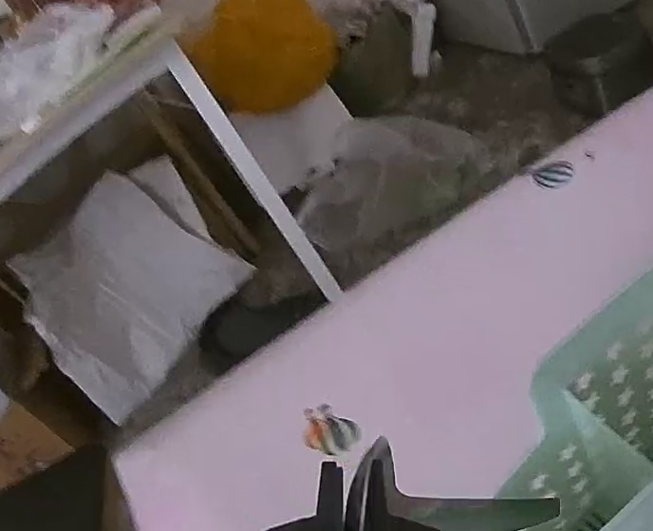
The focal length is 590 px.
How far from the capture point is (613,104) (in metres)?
1.270

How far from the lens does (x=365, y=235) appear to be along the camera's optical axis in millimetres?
1320

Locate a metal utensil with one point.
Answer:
(462, 510)

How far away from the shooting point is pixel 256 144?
5.453 ft

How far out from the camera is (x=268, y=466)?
40.3cm

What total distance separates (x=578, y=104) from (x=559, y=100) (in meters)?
0.125

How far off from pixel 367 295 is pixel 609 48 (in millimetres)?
1110

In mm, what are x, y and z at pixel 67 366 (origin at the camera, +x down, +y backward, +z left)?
(215, -1228, 592)

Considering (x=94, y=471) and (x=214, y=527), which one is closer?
(x=214, y=527)

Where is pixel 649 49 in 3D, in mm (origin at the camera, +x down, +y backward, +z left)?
(-564, -1232, -789)

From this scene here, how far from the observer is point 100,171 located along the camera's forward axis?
1647 millimetres

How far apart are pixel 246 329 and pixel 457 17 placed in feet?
4.402

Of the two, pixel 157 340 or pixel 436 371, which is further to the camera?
pixel 157 340

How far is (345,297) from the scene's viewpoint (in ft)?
1.651

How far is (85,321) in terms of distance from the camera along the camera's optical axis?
1.271m

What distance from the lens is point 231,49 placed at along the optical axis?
1518mm

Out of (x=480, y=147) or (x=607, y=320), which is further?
(x=480, y=147)

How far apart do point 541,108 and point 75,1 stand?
131.0 centimetres
